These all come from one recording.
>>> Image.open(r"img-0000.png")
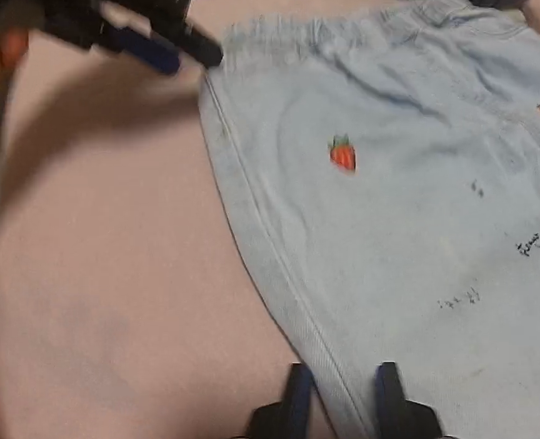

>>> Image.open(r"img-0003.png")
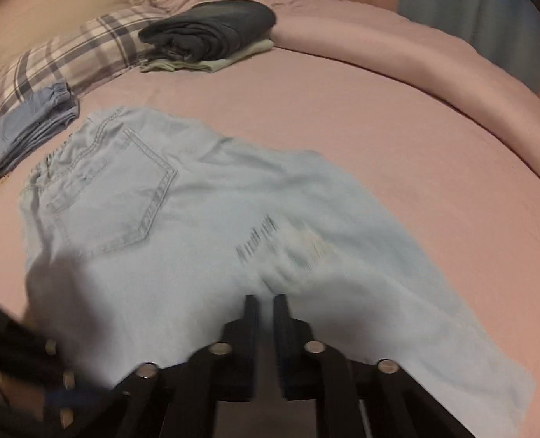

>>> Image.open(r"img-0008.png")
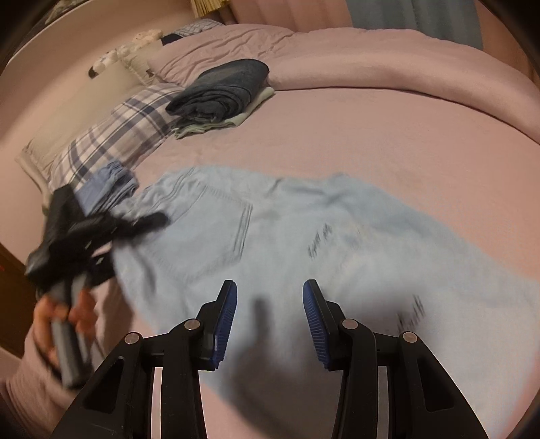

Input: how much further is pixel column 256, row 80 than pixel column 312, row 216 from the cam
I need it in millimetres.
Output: Roughly 226 mm
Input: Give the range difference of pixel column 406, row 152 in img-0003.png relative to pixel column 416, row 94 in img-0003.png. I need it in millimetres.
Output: Roughly -101 mm
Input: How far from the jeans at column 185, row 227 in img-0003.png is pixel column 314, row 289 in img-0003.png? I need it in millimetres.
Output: Roughly 83 mm
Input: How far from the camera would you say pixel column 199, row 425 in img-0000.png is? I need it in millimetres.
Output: Roughly 116 mm
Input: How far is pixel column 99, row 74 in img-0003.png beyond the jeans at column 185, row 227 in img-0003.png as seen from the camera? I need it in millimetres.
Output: Roughly 243 mm
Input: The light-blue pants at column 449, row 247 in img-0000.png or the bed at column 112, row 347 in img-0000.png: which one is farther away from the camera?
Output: The light-blue pants
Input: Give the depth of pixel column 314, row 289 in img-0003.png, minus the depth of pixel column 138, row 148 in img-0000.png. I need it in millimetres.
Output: -91 mm
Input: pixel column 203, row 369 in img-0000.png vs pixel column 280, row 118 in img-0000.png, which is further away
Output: Pixel column 280, row 118 in img-0000.png
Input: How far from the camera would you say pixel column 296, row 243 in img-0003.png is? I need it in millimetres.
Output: Roughly 128 mm
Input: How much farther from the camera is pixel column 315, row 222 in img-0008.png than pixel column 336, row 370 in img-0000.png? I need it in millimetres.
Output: 45 mm
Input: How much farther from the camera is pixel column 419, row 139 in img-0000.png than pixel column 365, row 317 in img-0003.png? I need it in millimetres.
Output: 87 mm
